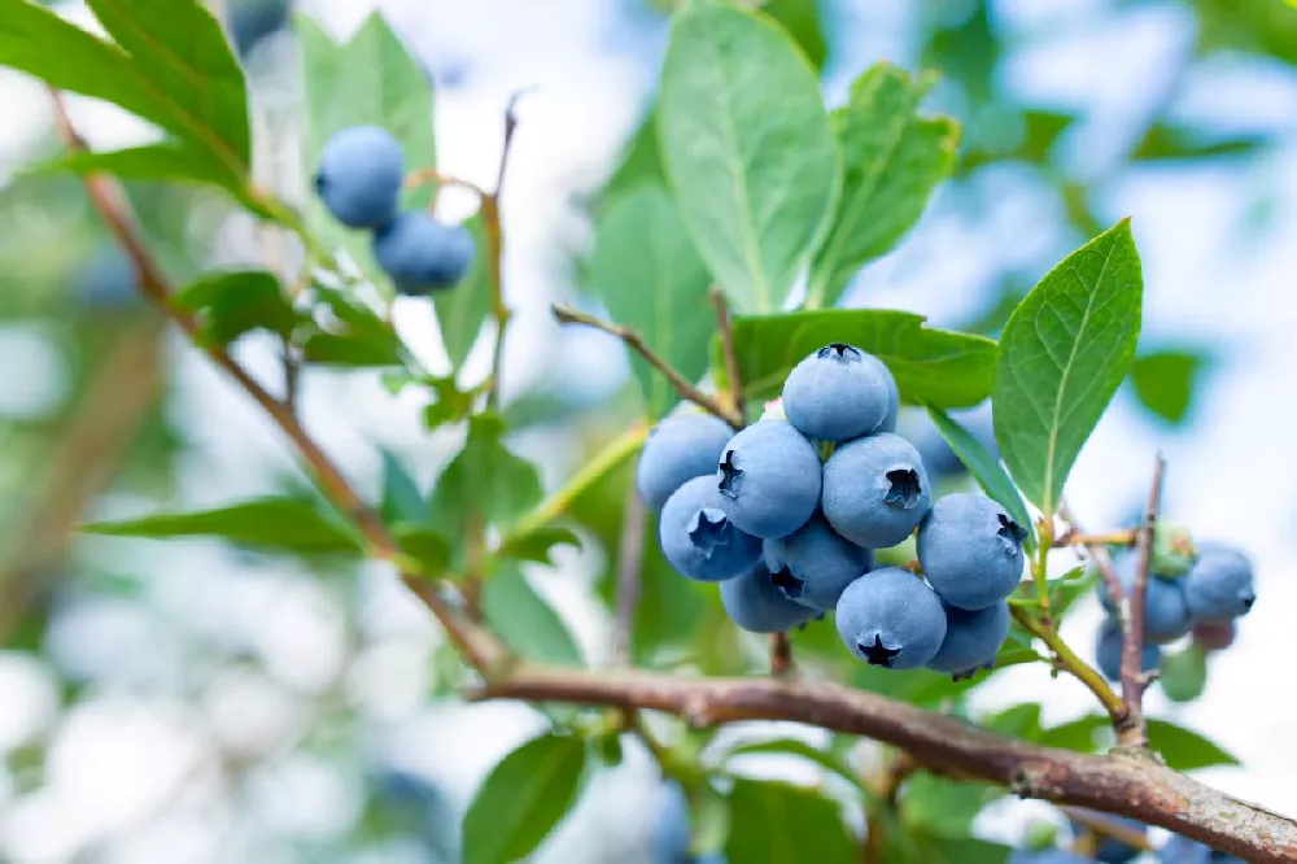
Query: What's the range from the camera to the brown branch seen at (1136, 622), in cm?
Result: 26.1 centimeters.
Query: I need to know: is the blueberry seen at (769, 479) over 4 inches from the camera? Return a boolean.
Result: True
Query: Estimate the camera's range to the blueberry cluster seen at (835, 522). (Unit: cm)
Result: 23.5 centimeters.
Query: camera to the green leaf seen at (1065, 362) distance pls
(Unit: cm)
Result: 25.1 centimeters.
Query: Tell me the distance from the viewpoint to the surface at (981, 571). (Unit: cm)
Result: 23.2 centimeters.
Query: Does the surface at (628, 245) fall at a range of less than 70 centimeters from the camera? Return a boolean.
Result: True
